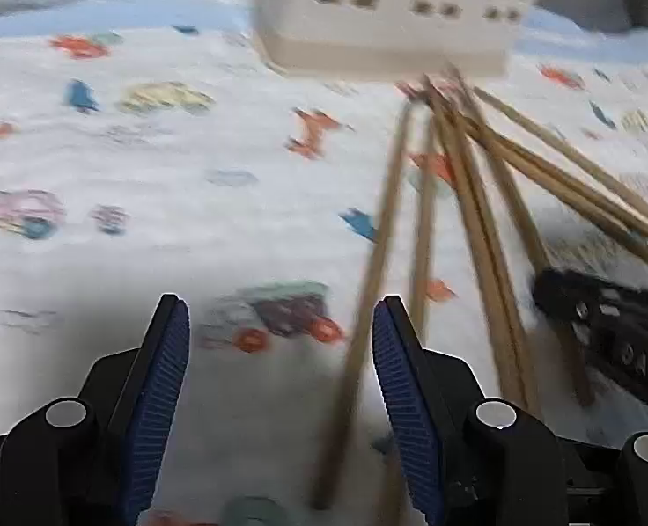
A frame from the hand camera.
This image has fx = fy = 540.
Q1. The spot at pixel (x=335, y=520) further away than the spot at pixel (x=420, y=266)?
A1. No.

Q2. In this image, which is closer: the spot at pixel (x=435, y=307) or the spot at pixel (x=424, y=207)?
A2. For the spot at pixel (x=435, y=307) versus the spot at pixel (x=424, y=207), closer to the camera is the spot at pixel (x=435, y=307).

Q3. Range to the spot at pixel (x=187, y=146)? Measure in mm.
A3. In camera coordinates, the spot at pixel (x=187, y=146) has a depth of 248 mm.

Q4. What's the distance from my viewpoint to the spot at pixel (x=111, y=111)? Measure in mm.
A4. The image puts the spot at pixel (x=111, y=111) at a depth of 251 mm.

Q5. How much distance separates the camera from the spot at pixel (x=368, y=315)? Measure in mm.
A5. The spot at pixel (x=368, y=315) is at a depth of 212 mm.

